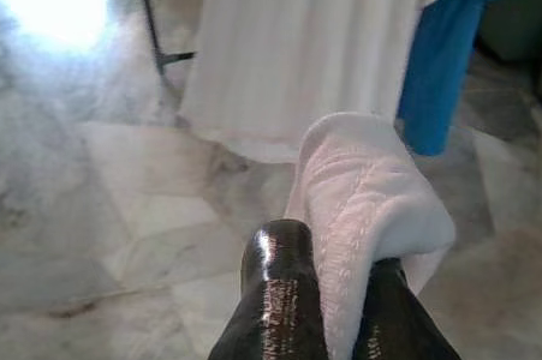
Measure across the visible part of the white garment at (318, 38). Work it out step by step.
Real size ≈ 38.9 cm
Endpoints: (202, 15), (407, 56)
Apparent size = √((407 − 202)² + (56 − 15)²) = 209 px
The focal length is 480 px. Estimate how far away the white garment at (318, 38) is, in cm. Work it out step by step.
Depth = focal length × real size / apparent size = 480 × 38.9 / 209 = 89.3 cm
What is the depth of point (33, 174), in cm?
102.2
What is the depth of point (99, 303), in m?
0.853
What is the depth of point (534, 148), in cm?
115.1
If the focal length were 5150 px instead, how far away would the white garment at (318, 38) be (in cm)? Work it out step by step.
Depth = focal length × real size / apparent size = 5150 × 38.9 / 209 = 958.5 cm
